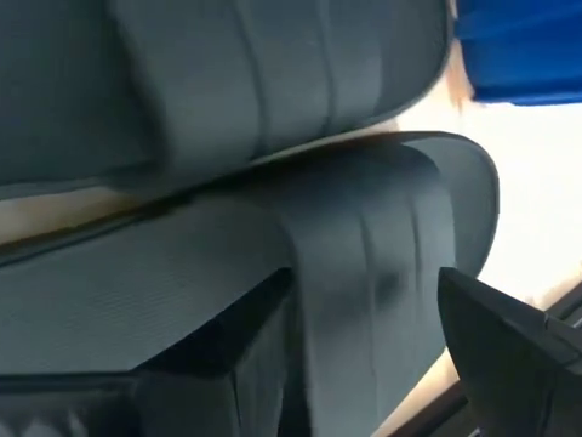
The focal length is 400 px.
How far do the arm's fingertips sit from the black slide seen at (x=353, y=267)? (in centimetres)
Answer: 0.8 centimetres
